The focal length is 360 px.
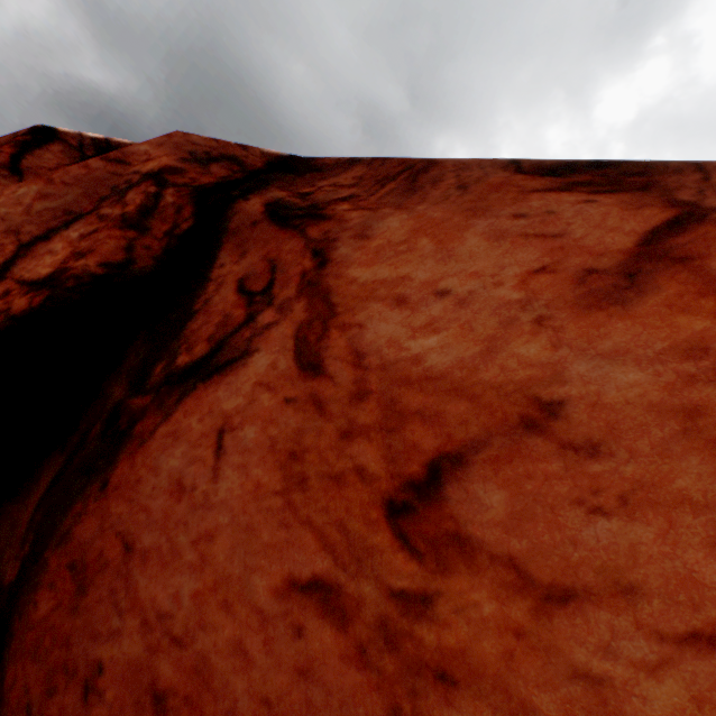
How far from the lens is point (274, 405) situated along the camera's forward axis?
132 inches

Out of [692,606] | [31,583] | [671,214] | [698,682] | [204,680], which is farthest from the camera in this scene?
[31,583]

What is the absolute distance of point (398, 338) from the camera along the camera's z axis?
3137mm

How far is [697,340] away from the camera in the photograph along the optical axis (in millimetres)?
2505

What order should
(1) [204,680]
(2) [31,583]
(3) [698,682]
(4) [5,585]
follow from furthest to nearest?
(4) [5,585] → (2) [31,583] → (1) [204,680] → (3) [698,682]

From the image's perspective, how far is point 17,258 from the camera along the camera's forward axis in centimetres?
469

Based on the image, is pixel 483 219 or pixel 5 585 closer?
pixel 483 219

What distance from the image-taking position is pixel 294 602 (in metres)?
2.54

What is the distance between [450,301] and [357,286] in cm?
94

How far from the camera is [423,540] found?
7.78 feet

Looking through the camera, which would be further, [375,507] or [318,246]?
[318,246]

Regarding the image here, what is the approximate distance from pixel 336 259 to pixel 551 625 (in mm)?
3410

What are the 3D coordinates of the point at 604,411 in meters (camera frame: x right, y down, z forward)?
(1.66, 0.36, 2.42)

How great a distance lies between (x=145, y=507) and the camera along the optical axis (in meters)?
3.52

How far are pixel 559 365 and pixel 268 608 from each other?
277cm

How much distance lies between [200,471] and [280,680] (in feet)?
5.80

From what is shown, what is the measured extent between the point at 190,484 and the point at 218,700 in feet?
5.29

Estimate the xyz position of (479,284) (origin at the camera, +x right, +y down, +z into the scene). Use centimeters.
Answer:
(109, -66, 322)

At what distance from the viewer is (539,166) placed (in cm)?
402

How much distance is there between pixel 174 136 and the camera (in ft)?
16.8

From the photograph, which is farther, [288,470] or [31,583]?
[31,583]

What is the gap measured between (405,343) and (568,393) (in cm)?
126

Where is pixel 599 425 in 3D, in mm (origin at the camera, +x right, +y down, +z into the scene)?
(1601, 448, 2377)
